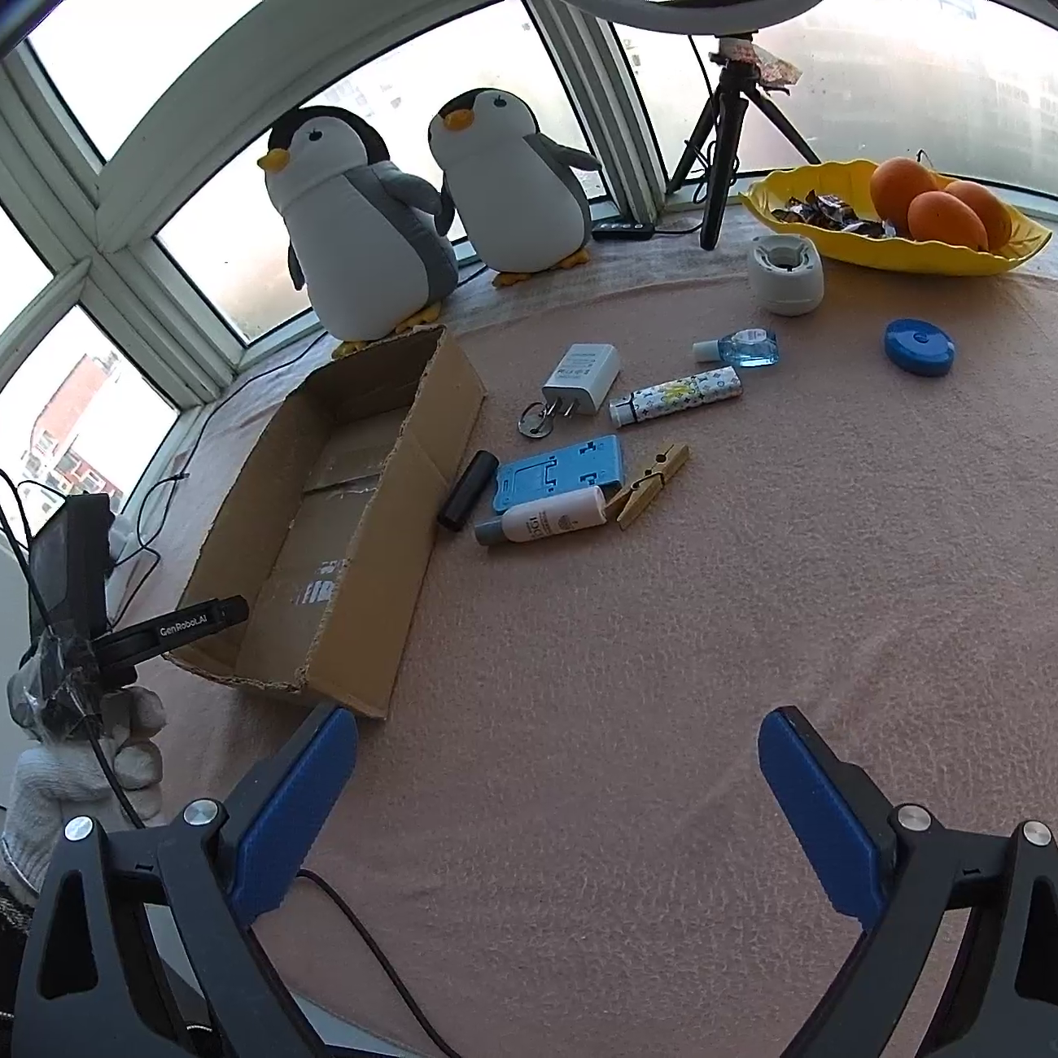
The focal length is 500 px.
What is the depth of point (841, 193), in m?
0.336
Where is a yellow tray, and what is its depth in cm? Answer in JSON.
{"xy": [831, 177], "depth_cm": 33.1}
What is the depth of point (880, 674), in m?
0.176
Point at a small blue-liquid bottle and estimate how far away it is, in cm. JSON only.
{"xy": [754, 347], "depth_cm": 27.3}
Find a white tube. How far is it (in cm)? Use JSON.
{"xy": [569, 512], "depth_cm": 25.6}
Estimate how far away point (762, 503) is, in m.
0.238
